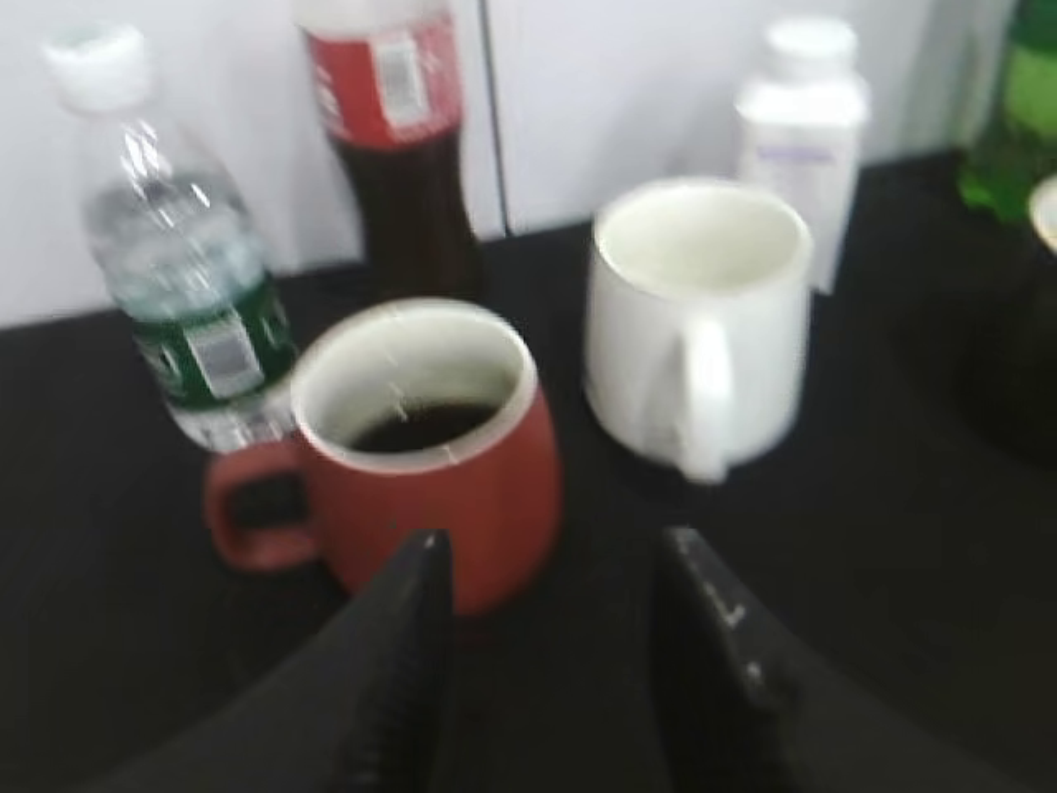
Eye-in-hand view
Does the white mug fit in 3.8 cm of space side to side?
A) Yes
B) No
B)
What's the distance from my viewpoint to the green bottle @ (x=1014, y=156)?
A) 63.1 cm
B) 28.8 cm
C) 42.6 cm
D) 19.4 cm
C)
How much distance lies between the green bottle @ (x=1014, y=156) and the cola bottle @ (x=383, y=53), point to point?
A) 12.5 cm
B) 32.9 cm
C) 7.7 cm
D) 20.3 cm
B)
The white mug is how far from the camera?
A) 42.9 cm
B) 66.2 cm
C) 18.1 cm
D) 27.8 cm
D)
